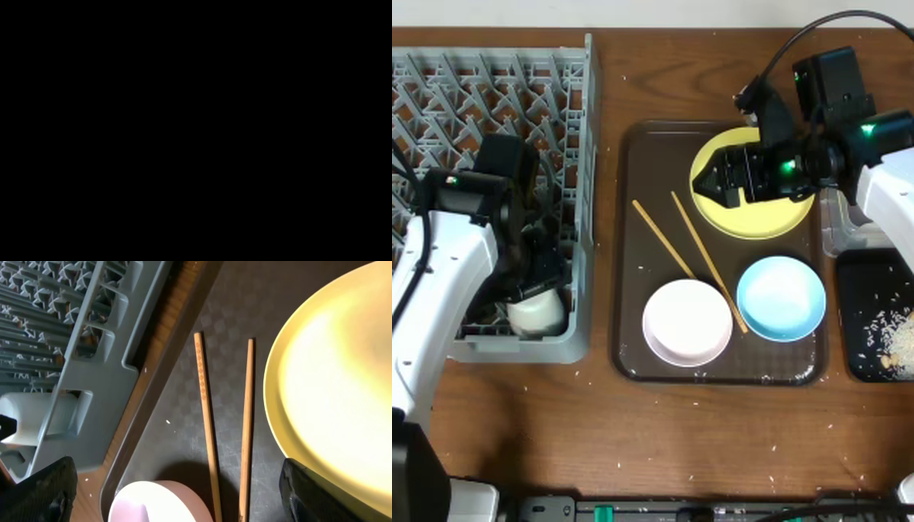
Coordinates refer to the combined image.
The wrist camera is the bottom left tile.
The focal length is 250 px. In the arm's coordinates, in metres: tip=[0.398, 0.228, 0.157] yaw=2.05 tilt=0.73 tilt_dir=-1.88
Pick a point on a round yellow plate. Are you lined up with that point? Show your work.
Round yellow plate: pixel (363, 381)
Going straight down, the gripper lands at: (269, 435)
Offset right in the image ≈ 0.072 m
Offset up in the image ≈ 0.047 m
Image right, in the arm's axes = (cos(yaw), sin(yaw)) = (cos(2.05), sin(2.05)) = (-0.461, 0.887)
Image up, in the arm's axes = (-sin(yaw), cos(yaw)) = (-0.887, -0.461)
Move = offset right × image right + offset up × image up = 0.072 × (-0.461, 0.887) + 0.047 × (-0.887, -0.461) = (-0.075, 0.042) m
Goal = tip + move = (0.398, 0.228) + (-0.075, 0.042) = (0.323, 0.270) m
Distance to move = √((-0.075)² + 0.042²) = 0.086 m
Lined up (within 0.02 m)? 0.086 ≥ 0.02, so no
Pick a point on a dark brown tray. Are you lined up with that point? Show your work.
Dark brown tray: pixel (232, 296)
Going straight down, the gripper lands at: (269, 435)
Offset right in the image ≈ -0.035 m
Offset up in the image ≈ 0.140 m
Image right, in the arm's axes = (cos(yaw), sin(yaw)) = (cos(2.05), sin(2.05)) = (-0.461, 0.887)
Image up, in the arm's axes = (-sin(yaw), cos(yaw)) = (-0.887, -0.461)
Move = offset right × image right + offset up × image up = -0.035 × (-0.461, 0.887) + 0.140 × (-0.887, -0.461) = (-0.108, -0.096) m
Goal = tip + move = (0.398, 0.228) + (-0.108, -0.096) = (0.290, 0.132) m
Distance to move = √((-0.108)² + (-0.096)²) = 0.144 m
Lined up (within 0.02 m)? 0.144 ≥ 0.02, so no
